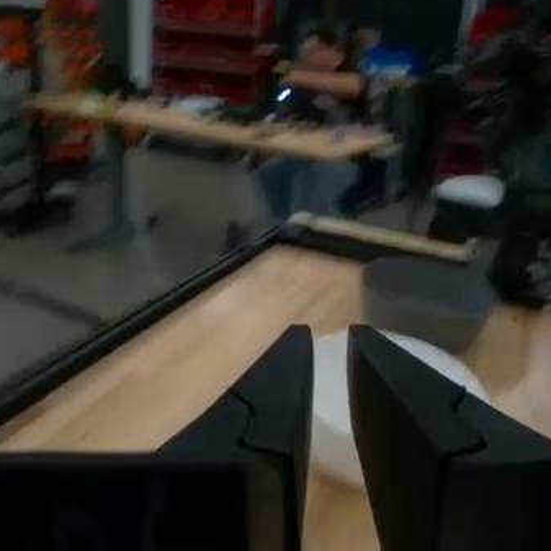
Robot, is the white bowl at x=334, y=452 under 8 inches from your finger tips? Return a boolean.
false

